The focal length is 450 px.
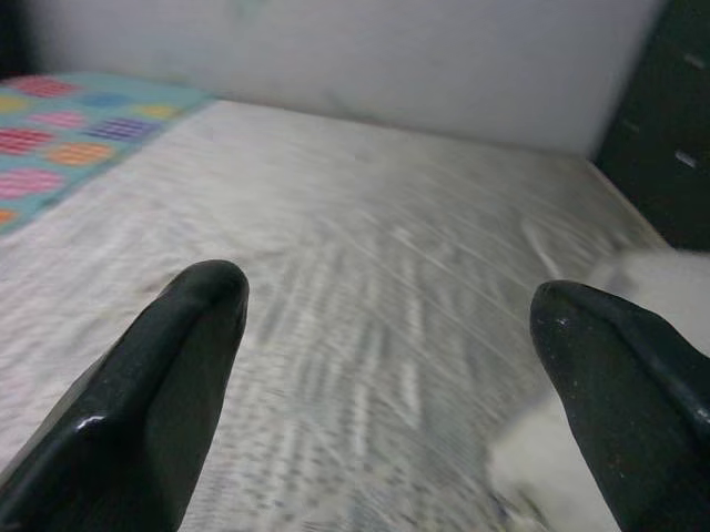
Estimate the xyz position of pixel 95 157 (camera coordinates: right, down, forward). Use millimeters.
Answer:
(-571, -235, 982)

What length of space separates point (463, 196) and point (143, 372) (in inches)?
41.18

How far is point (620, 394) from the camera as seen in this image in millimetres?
72

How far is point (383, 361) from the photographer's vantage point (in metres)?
0.592

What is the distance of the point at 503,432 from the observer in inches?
18.64

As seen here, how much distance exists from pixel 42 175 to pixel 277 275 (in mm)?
559

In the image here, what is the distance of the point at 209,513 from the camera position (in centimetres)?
41.2

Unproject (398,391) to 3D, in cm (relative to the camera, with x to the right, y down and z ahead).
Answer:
(4.8, 15.4, 55.5)

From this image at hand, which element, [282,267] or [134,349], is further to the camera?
[282,267]

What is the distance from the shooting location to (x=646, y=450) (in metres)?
0.067

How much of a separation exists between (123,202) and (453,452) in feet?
2.369

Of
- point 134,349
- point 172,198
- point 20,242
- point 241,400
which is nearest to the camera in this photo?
point 134,349

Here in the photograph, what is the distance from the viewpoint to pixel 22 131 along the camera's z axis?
40.80 inches

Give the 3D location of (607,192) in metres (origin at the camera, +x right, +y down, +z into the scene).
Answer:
(0.658, -0.196, 1.201)

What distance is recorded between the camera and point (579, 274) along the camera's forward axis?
0.845 m

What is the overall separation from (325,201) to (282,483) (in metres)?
0.614

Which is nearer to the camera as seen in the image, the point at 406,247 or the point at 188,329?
the point at 188,329

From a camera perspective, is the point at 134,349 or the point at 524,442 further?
the point at 524,442

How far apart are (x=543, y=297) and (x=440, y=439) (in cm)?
45.3

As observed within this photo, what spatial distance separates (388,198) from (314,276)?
341 millimetres

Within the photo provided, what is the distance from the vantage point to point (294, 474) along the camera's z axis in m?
0.453

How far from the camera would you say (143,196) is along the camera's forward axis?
87.0cm

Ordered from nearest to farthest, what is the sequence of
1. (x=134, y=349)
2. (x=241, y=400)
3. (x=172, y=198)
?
(x=134, y=349) → (x=241, y=400) → (x=172, y=198)
